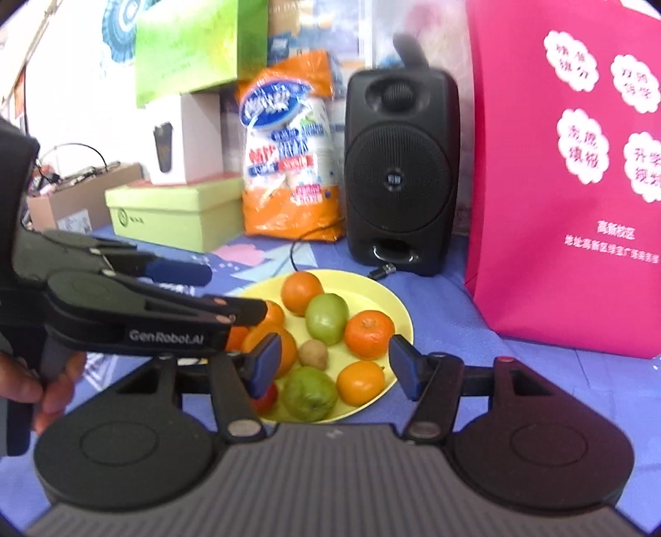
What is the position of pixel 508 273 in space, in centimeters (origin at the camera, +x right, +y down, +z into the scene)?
(14.6, 0.7, 22.6)

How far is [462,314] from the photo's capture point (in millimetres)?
279

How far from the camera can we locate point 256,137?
400mm

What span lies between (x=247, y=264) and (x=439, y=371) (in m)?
0.341

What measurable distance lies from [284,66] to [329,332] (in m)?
0.391

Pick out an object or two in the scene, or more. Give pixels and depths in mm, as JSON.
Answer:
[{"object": "green pear-like fruit", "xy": [309, 393], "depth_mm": 187}, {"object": "mandarin", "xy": [369, 333], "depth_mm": 231}, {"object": "brown kiwi", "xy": [313, 353], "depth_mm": 231}]

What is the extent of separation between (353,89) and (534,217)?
0.223 m

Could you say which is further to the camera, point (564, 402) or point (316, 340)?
point (316, 340)

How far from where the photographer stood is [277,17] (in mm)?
368

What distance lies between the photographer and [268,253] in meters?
0.413

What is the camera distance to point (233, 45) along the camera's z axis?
0.328 metres

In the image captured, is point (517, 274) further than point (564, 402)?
Yes

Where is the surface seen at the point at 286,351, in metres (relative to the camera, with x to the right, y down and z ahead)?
(-0.036, 0.066, 0.227)

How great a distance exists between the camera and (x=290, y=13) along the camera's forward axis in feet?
1.175

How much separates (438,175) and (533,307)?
0.158 meters

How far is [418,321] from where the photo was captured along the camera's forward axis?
0.923 ft

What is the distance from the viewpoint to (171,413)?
5.5cm

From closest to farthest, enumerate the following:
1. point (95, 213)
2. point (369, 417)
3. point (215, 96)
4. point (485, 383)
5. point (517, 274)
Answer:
point (485, 383) → point (369, 417) → point (517, 274) → point (215, 96) → point (95, 213)
